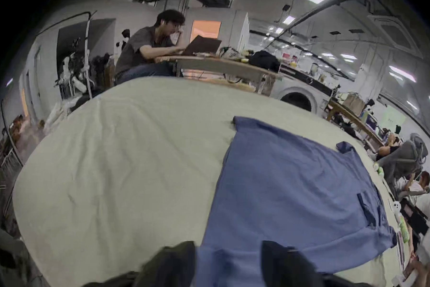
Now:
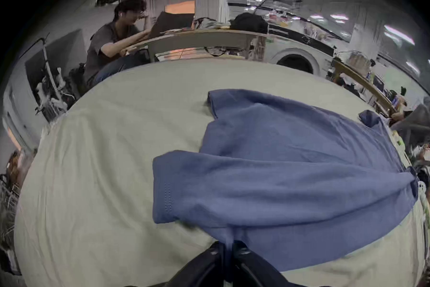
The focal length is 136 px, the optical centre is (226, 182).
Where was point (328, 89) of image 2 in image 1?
[317, 125]
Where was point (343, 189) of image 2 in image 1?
[307, 178]
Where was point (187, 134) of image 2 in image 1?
[224, 137]
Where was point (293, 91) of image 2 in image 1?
[287, 124]
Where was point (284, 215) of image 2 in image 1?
[272, 180]
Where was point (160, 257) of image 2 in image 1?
[210, 186]
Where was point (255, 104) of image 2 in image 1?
[261, 129]
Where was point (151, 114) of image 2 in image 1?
[199, 120]
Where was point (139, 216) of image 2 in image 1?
[199, 167]
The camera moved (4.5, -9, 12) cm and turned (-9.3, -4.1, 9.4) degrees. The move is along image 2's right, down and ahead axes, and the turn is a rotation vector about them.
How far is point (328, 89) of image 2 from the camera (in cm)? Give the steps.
Same point in image 1: (317, 125)
Lens distortion: too large to triangulate
Estimated depth ≈ 38.8 cm
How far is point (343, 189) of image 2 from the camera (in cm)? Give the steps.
Same point in image 1: (307, 178)
Lens distortion: too large to triangulate
Estimated depth ≈ 13.1 cm
